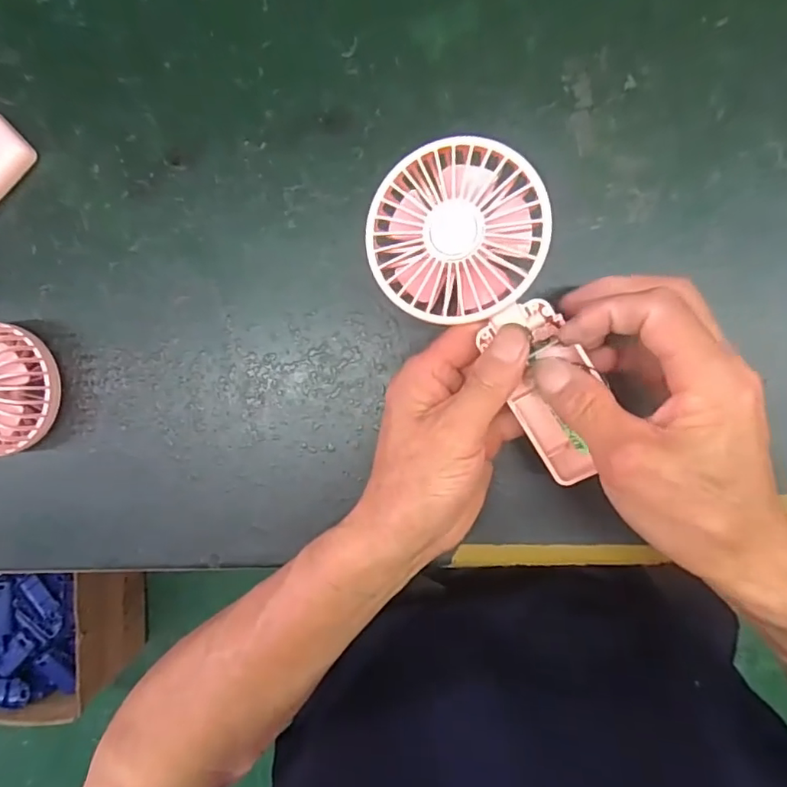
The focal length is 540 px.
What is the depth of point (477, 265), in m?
0.264
